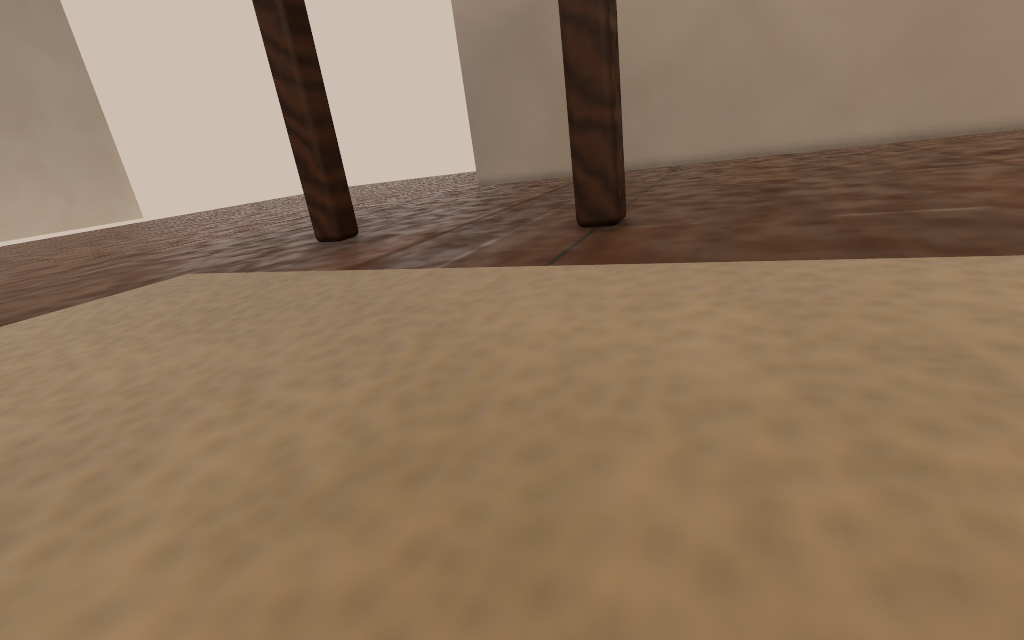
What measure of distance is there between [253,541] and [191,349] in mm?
223

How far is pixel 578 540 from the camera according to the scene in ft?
0.394

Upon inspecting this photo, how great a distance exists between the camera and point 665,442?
0.153 metres

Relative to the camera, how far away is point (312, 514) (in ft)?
0.467

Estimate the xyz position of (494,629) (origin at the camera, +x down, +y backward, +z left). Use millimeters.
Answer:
(65, -101, 4)

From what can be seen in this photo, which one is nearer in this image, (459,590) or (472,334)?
(459,590)

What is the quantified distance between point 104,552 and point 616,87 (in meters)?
0.616

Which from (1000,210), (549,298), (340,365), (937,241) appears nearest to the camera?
(340,365)

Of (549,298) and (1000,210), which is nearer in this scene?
(549,298)

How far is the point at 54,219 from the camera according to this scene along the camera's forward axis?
9.061 ft

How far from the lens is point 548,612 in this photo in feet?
0.337

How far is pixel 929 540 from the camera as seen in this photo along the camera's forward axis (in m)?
0.107

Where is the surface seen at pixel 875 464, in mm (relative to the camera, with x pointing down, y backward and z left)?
(40, -132, -100)

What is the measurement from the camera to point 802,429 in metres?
0.150

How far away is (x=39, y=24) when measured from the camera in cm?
268.0

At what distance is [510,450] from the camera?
6.28 inches

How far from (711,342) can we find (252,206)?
2961mm

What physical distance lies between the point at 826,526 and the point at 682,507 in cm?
3.2

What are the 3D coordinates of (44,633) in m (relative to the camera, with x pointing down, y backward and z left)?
(0.075, -0.114, 0.112)

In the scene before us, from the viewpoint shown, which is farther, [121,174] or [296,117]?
[121,174]

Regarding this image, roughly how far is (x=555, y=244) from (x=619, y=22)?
117.4 cm

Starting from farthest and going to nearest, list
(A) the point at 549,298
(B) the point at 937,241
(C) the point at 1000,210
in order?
(C) the point at 1000,210
(B) the point at 937,241
(A) the point at 549,298

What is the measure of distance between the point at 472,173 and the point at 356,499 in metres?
3.083
